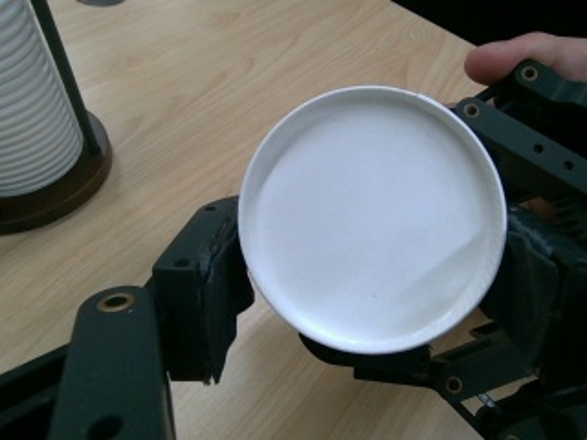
Between pixel (424, 297) and pixel (105, 116), the nearer to the camera turns out to be pixel (424, 297).
The distance between the lens and the cup near (375, 215) is 84 mm.
The depth of pixel (538, 48) is 131 mm.
In camera coordinates, pixel (498, 197) has a depth of 79 mm.
Pixel (101, 373) and pixel (132, 55) differ in depth, and the closer of them is pixel (101, 373).
The range from the camera to pixel (521, 217) is 85 mm.
